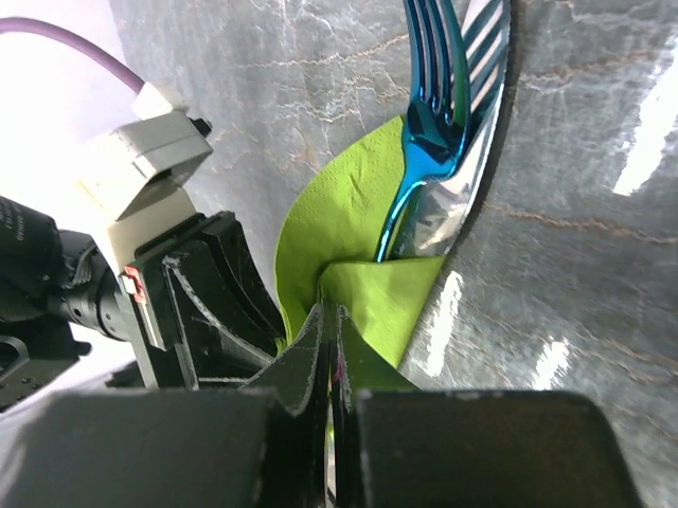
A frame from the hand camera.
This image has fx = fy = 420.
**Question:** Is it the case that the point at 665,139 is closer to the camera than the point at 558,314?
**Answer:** yes

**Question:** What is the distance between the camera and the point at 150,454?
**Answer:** roughly 3.1 centimeters

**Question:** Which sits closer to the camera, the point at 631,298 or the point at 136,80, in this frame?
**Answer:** the point at 631,298

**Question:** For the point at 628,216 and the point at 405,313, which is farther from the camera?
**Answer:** the point at 405,313

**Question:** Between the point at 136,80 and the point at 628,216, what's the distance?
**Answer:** roughly 21.4 centimeters

